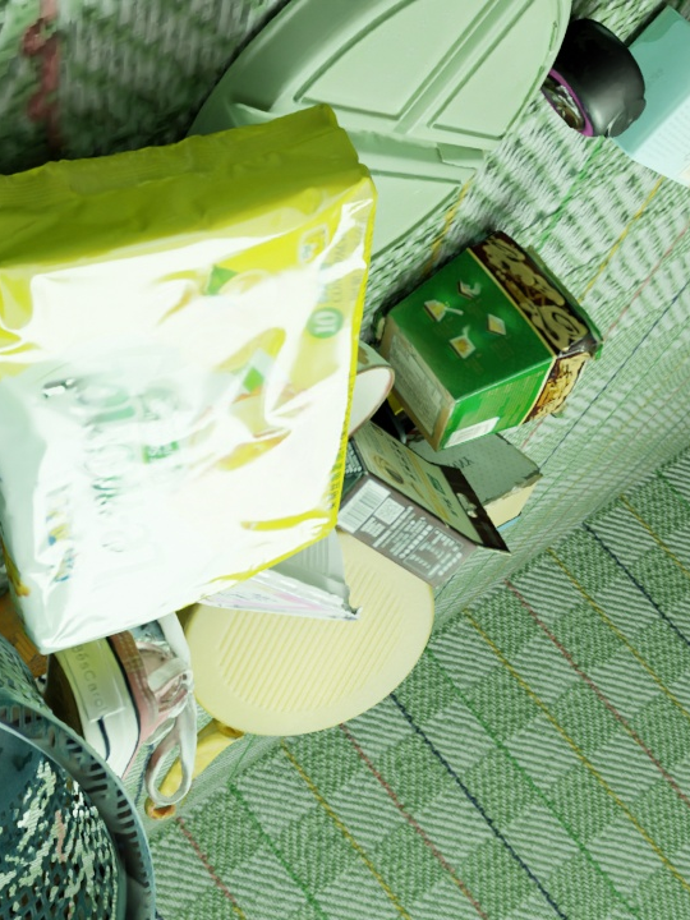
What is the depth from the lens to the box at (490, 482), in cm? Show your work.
Opposite edges: (415, 441), (506, 523)
True size parallel to the image plane ≈ 10.0 cm
Size in the image = √((506 − 415)² + (523 − 441)²) = 122 px
Focal length ≈ 1170 px
Distance = focal length × true size ÷ size in the image = 1170 × 10.0 ÷ 122 = 95.9 cm
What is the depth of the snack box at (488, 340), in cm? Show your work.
Opposite edges: (407, 416), (561, 284)
True size parallel to the image plane ≈ 13.7 cm
Size in the image = √((561 − 407)² + (416 − 284)²) = 203 px
Distance = focal length × true size ÷ size in the image = 1170 × 13.7 ÷ 203 = 79.0 cm
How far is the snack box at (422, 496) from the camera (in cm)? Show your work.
Opposite edges: (346, 453), (507, 551)
True size parallel to the image plane ≈ 12.7 cm
Size in the image = √((507 − 346)² + (551 − 453)²) = 188 px
Distance = focal length × true size ÷ size in the image = 1170 × 12.7 ÷ 188 = 79.0 cm
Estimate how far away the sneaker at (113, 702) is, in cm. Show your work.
Opposite edges: (163, 616), (163, 814)
True size parallel to the image plane ≈ 11.5 cm
Size in the image = 814 − 616 = 198 px
Distance = focal length × true size ÷ size in the image = 1170 × 11.5 ÷ 198 = 68.0 cm
